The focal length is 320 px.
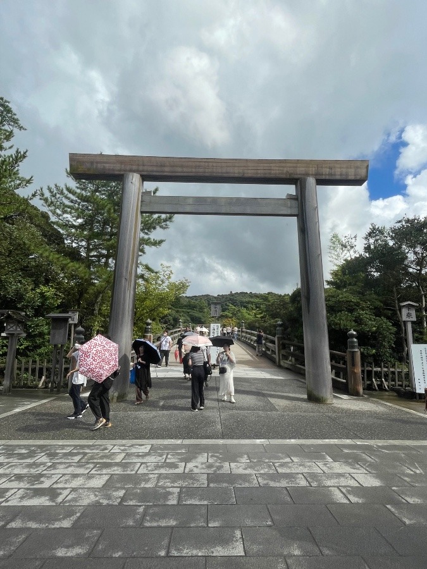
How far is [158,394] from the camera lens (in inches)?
321

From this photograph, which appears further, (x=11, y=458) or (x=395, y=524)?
(x=11, y=458)

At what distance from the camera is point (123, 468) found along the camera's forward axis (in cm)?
378

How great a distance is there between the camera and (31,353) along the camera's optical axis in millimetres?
13727

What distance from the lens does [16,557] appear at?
222 centimetres

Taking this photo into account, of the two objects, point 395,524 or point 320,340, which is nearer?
point 395,524

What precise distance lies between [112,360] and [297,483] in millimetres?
3394

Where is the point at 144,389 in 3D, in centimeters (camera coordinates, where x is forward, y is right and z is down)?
(715, -155, 237)

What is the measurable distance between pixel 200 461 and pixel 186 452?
37 cm

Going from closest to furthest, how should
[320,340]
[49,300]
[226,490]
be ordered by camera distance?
[226,490] → [320,340] → [49,300]

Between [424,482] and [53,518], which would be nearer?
[53,518]

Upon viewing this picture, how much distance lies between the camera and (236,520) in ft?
8.91

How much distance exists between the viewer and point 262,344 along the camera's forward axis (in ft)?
62.9

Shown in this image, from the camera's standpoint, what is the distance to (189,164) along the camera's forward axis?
813cm

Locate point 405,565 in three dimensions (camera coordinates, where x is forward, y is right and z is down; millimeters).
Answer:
(2186, 1318, 1933)

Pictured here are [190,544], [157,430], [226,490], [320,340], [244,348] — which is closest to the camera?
[190,544]

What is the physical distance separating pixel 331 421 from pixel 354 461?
1.99 metres

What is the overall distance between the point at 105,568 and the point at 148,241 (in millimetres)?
17243

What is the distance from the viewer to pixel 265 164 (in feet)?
27.0

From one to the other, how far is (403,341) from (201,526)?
540 inches

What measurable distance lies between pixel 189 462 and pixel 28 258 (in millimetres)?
15003

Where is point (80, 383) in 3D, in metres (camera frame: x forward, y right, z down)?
(6.01, -2.51, 1.87)

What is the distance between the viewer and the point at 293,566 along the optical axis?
85.7 inches
